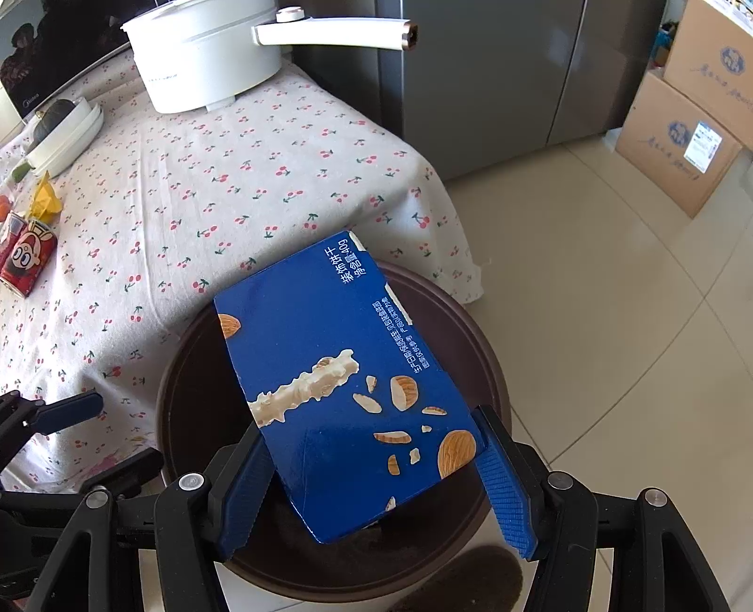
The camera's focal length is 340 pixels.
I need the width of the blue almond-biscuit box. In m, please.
~0.06 meters
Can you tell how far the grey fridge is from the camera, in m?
~0.45 meters
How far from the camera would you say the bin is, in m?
~0.23 meters
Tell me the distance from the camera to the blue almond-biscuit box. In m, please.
~0.10 meters
